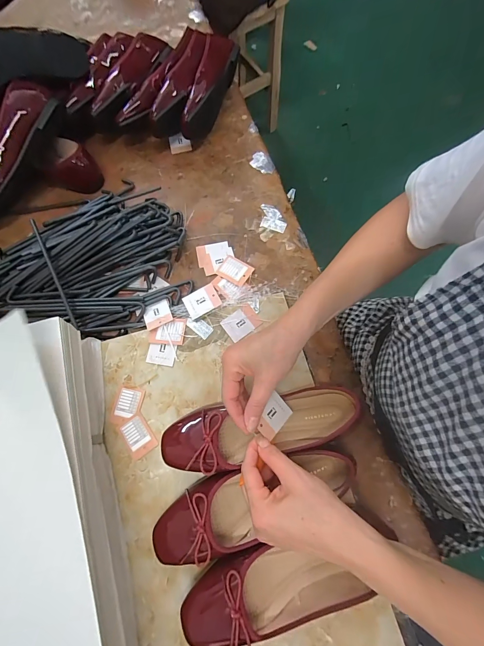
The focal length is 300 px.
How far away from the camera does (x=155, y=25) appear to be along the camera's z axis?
667 mm

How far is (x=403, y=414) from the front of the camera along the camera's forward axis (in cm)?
28.4

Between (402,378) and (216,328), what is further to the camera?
(216,328)

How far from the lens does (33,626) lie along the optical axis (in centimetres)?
39.9

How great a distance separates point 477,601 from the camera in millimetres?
238

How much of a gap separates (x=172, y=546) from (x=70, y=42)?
2.443 feet

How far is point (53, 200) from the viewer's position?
1.794 ft

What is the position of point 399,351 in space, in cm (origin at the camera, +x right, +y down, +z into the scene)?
(15.2, 2.7, 29.1)

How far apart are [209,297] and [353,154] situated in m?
1.446

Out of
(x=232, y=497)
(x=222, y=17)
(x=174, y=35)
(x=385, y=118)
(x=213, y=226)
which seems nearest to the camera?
(x=232, y=497)

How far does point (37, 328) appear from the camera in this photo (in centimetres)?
34.5

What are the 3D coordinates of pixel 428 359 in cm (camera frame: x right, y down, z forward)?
(15.4, 3.0, 24.9)

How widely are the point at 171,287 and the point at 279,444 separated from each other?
0.270m

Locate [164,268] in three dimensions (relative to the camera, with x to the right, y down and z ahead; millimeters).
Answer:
(-123, -85, 475)

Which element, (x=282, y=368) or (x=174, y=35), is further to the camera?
(x=174, y=35)

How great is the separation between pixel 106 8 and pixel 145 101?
1.257 ft

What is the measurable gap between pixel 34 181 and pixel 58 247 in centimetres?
17.6

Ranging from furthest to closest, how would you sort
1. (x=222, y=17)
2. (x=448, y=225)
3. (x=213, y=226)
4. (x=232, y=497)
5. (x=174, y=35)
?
(x=222, y=17)
(x=174, y=35)
(x=213, y=226)
(x=232, y=497)
(x=448, y=225)

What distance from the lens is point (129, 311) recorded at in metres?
0.442

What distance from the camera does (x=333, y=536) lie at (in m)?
0.252

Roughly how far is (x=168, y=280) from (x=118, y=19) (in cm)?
65.8

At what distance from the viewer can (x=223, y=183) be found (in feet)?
1.759
